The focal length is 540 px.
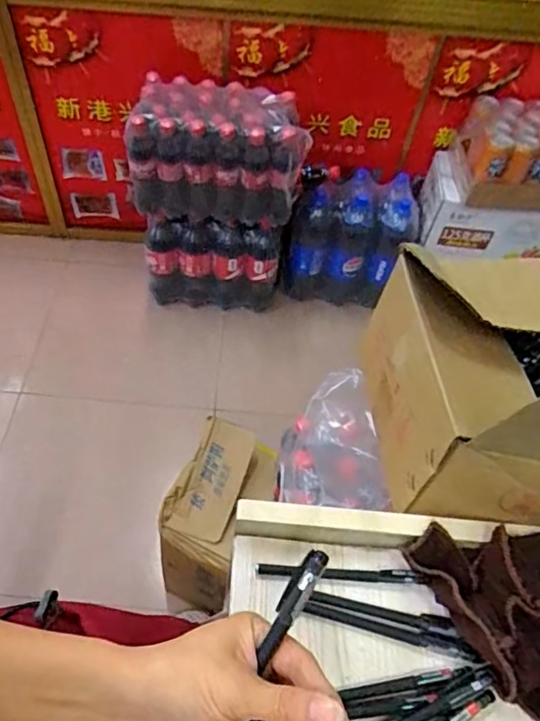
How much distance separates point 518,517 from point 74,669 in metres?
0.35

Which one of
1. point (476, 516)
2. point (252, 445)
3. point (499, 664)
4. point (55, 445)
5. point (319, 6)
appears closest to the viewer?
point (499, 664)

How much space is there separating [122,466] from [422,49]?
1.13 m

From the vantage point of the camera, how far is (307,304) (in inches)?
58.10

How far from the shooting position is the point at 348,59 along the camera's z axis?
1227 mm

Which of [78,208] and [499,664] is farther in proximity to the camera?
[78,208]

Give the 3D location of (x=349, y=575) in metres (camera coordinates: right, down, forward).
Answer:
(0.064, 0.175, 0.432)

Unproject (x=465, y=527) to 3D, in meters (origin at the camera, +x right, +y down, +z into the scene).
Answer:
(0.158, 0.138, 0.444)

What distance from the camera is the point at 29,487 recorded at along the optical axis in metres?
1.23

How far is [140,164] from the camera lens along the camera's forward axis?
1.17 metres

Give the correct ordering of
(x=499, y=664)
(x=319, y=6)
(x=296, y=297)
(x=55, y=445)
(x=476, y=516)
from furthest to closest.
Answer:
1. (x=296, y=297)
2. (x=55, y=445)
3. (x=319, y=6)
4. (x=476, y=516)
5. (x=499, y=664)

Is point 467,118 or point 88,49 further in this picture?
point 467,118

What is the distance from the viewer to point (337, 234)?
4.490 feet

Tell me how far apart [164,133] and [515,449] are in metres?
0.96

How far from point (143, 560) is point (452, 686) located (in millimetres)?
979

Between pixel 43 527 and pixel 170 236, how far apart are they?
75.9 centimetres

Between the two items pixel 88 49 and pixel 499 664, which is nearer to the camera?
pixel 499 664

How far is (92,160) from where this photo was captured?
140.3cm

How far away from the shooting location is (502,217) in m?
1.29

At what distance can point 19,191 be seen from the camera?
1.46 meters

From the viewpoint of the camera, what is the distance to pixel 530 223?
1296 mm

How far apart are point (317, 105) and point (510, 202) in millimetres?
481

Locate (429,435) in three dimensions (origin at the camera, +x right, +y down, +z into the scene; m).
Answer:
(0.125, 0.061, 0.435)
